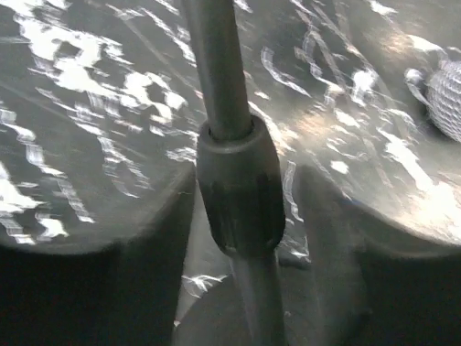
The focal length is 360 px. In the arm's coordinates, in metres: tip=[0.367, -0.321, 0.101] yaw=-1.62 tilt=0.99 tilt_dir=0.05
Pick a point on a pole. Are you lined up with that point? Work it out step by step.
Pole: pixel (205, 16)
Where the gripper would land if it went straight down: (246, 173)
Offset right in the image ≈ 0.003 m
Offset up in the image ≈ 0.035 m
Image right, in the arm's axes = (cos(yaw), sin(yaw)) = (cos(-1.62), sin(-1.62)) = (-0.049, -0.999)
Image up, in the arm's axes = (-sin(yaw), cos(yaw)) = (0.999, -0.049)
Move = offset right × image right + offset up × image up = 0.003 × (-0.049, -0.999) + 0.035 × (0.999, -0.049) = (0.035, -0.005) m
New position = tip + move = (0.367, -0.321) + (0.035, -0.005) = (0.402, -0.326) m
Length of the move = √(0.035² + (-0.005)²) = 0.035 m
Lined up (within 0.02 m)? 0.035 ≥ 0.02, so no
